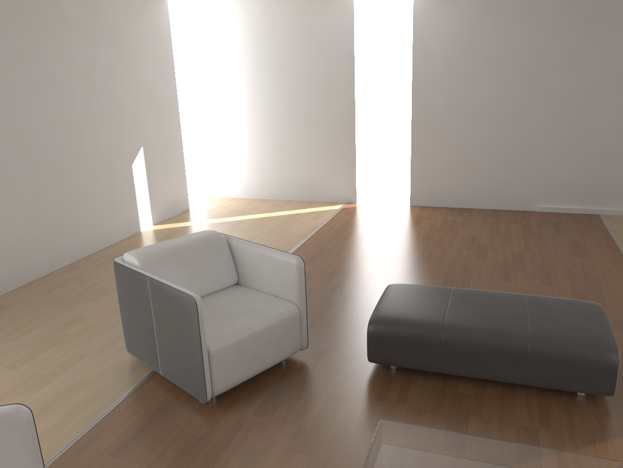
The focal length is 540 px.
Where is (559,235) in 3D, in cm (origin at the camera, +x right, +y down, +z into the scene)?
(251, 2, 547)

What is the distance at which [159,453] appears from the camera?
8.32ft

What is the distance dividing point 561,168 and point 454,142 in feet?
4.05

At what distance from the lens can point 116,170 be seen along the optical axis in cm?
575

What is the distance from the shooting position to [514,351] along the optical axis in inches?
110

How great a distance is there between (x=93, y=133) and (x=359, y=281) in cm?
307

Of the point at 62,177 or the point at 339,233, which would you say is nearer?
the point at 62,177

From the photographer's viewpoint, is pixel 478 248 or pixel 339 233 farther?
pixel 339 233

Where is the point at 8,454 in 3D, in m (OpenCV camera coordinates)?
(-1.02, 0.74, 1.81)

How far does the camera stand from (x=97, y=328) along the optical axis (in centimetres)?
384

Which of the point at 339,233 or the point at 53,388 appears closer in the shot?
the point at 53,388

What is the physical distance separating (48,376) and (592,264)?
14.1 ft

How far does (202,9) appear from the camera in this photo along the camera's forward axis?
7.05 m

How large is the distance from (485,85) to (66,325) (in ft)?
16.4

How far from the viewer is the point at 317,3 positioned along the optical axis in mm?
6545

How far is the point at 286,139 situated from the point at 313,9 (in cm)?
164

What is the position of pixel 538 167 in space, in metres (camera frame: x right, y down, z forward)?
(2.63, -0.77, 6.25)

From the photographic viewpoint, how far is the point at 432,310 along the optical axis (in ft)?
10.2

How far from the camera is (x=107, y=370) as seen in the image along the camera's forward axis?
129 inches

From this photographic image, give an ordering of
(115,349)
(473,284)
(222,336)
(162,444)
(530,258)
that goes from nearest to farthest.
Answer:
1. (162,444)
2. (222,336)
3. (115,349)
4. (473,284)
5. (530,258)

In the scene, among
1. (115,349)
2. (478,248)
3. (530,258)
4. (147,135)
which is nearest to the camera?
(115,349)

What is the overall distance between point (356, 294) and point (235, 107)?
399 cm

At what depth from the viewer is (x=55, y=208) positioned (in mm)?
4993
